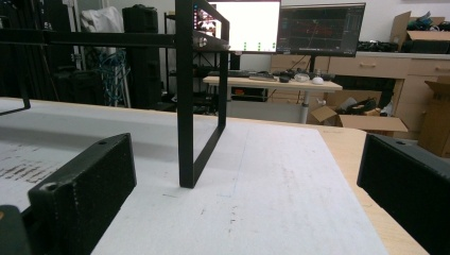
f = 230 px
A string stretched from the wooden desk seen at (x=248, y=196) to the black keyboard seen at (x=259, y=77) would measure 131cm.
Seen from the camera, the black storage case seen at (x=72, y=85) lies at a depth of 178cm.
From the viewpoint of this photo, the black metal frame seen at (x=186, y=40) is 19cm away.
